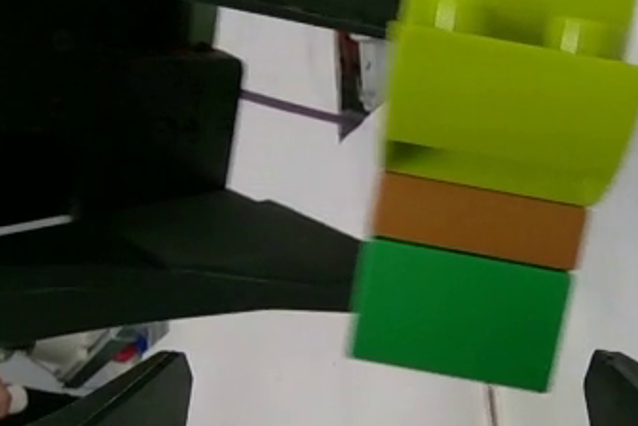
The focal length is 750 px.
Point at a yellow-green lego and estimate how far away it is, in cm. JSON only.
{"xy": [513, 96], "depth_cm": 9.7}
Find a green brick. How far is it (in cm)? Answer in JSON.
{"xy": [443, 312], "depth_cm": 11.1}
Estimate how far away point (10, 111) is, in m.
0.155
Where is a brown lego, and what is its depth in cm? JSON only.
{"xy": [420, 210], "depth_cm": 10.8}
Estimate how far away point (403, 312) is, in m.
0.111
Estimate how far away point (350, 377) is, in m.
0.523
